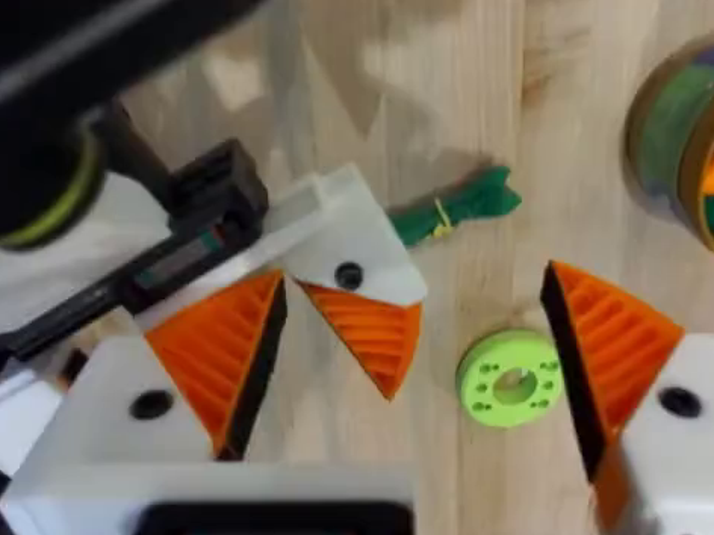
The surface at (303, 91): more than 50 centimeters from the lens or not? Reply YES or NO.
NO

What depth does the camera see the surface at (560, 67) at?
Maybe 35.2 centimeters.

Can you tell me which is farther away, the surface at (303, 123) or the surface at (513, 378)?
Farther: the surface at (513, 378)

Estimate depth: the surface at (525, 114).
It's roughly 36.3 centimeters from the lens.

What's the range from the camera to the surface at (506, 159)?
Estimated at 37.6 centimeters.

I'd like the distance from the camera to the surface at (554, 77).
Its depth is about 35.5 centimeters.

